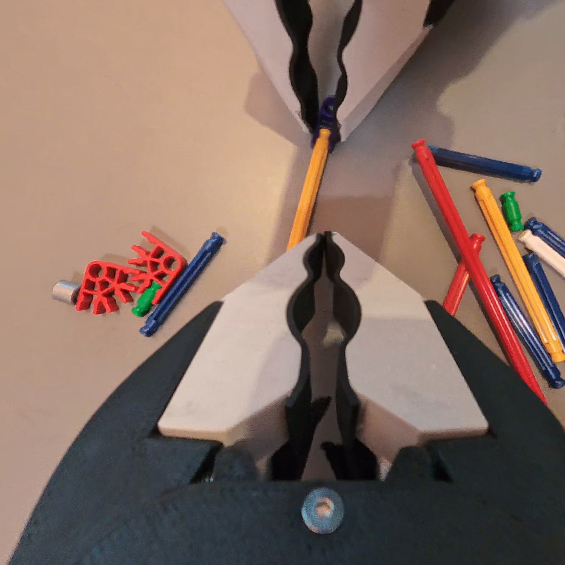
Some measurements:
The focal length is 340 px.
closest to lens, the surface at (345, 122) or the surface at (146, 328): The surface at (345, 122)
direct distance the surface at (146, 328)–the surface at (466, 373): 133 millimetres
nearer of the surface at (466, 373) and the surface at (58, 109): The surface at (466, 373)
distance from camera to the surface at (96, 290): 168 millimetres
